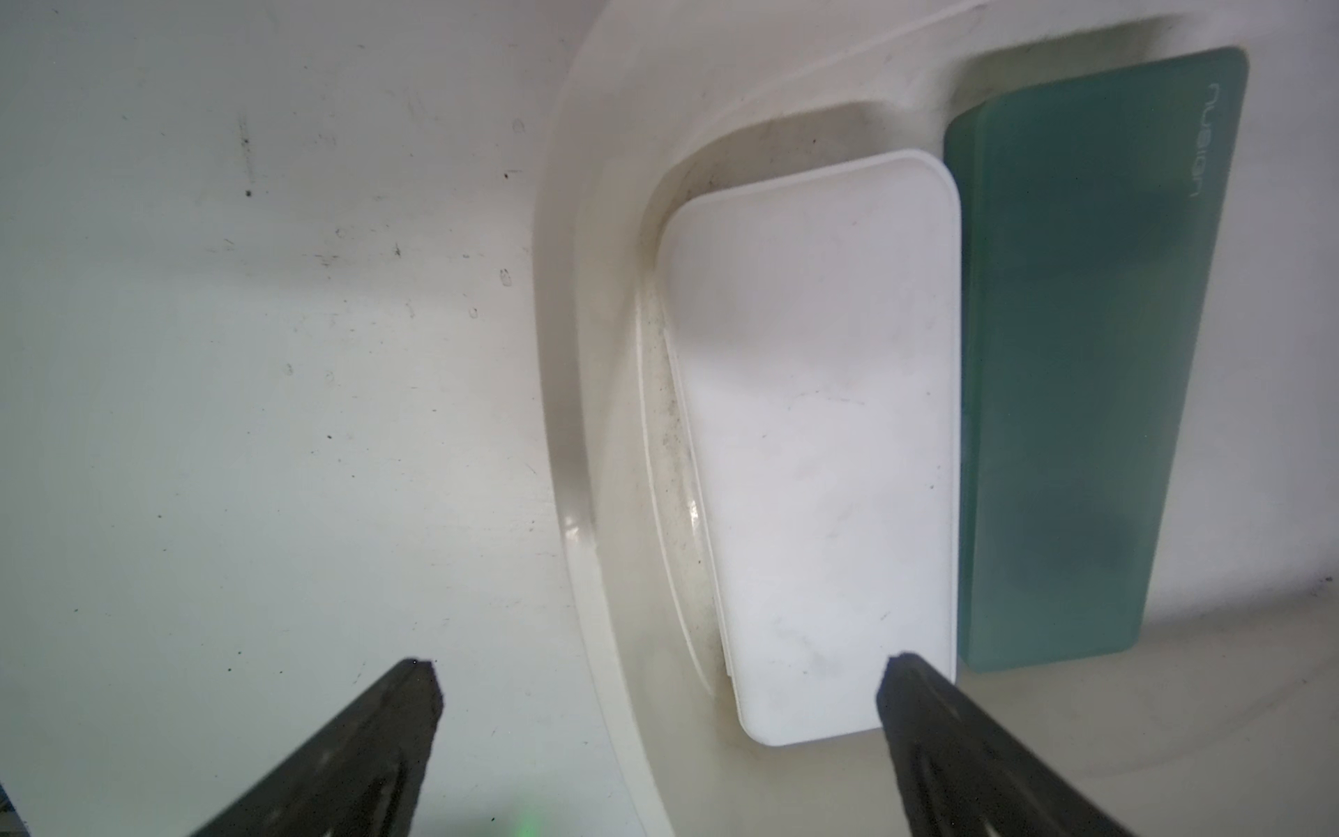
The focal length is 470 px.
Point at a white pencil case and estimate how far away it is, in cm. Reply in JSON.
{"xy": [812, 434], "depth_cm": 15.5}
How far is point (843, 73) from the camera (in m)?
0.146
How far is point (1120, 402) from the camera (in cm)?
15.7
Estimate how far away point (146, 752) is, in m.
0.229
